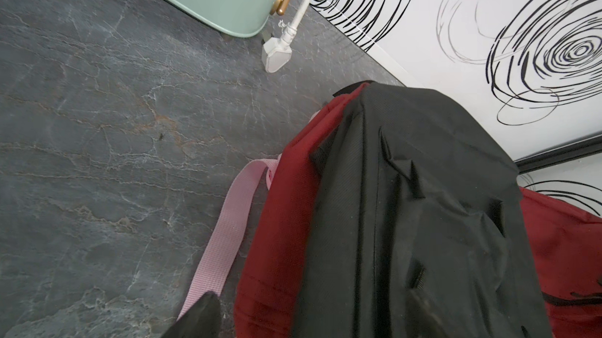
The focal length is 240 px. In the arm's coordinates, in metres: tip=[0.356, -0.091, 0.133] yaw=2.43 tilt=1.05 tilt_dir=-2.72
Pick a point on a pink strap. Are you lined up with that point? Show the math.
Pink strap: at (215, 265)
Going straight down, the gripper lands at: (213, 292)
Gap right in the image ≈ -0.003 m
Gap up in the image ≈ 0.017 m
Image right, in the arm's axes = (cos(yaw), sin(yaw)) = (cos(2.43), sin(2.43)) = (-0.757, 0.653)
Image up, in the arm's axes = (-sin(yaw), cos(yaw)) = (-0.653, -0.757)
Move = gap right * image right + gap up * image up = -0.003 * (-0.757, 0.653) + 0.017 * (-0.653, -0.757) = (-0.009, -0.015) m
Target = tip + move = (0.356, -0.091) + (-0.009, -0.015) = (0.347, -0.106) m
Length of the move = sqrt((-0.009)^2 + (-0.015)^2) = 0.017 m
Lined up (within 0.02 m)? 0.017 < 0.02, so yes
